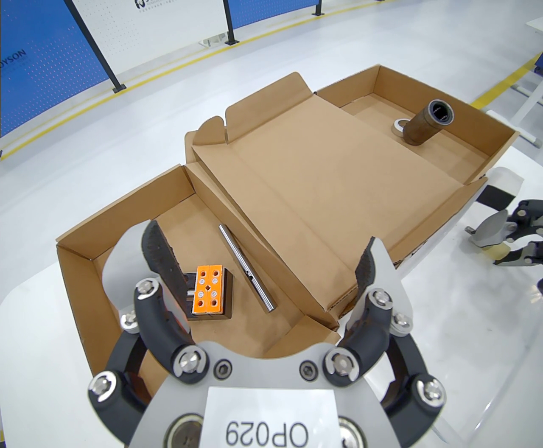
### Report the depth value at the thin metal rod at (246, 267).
Approximately 0.287 metres.

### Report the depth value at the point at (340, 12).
Approximately 2.876 metres.

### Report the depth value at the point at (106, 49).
Approximately 1.917 metres.

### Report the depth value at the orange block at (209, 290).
Approximately 0.237 metres.

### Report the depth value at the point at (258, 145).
Approximately 0.349 metres.

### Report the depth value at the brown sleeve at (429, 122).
Approximately 0.340 metres.

